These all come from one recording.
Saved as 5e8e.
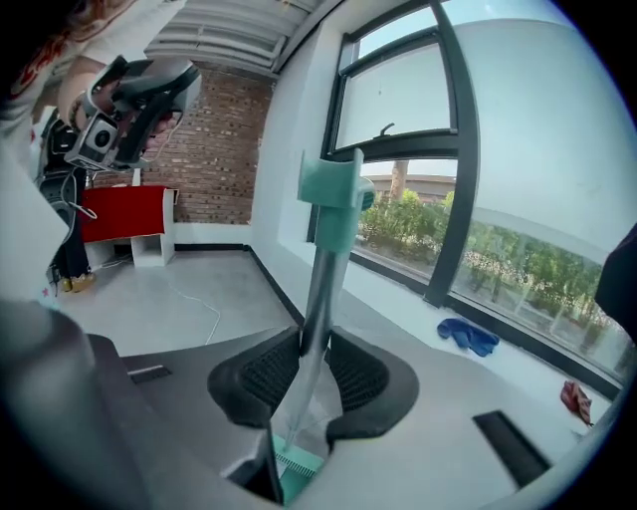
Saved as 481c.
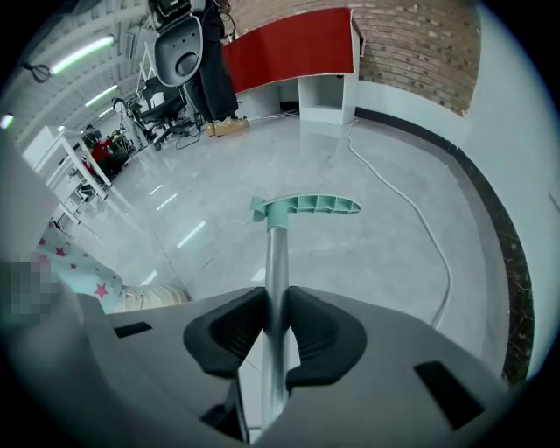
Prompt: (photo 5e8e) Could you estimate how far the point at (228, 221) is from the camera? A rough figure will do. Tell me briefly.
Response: 1.8 m or so.

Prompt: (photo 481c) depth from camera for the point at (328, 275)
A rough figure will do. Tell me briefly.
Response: The camera is 0.2 m from the point at (328, 275).

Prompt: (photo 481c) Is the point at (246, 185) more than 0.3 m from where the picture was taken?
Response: Yep.

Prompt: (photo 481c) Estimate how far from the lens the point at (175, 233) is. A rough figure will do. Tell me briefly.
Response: The depth is 0.3 m.

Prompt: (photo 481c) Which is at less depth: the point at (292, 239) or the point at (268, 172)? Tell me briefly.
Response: The closer one is the point at (292, 239).

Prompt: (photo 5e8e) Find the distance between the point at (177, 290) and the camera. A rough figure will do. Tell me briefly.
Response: Maybe 0.8 m.

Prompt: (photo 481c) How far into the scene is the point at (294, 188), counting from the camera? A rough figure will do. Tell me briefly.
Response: It's about 0.3 m away.

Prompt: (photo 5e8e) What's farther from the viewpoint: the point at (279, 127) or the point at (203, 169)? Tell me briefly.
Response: The point at (203, 169), I'd say.

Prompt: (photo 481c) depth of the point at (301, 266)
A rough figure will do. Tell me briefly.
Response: Depth: 0.2 m.

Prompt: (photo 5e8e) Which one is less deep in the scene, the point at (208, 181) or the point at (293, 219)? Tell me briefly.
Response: Closer: the point at (293, 219)

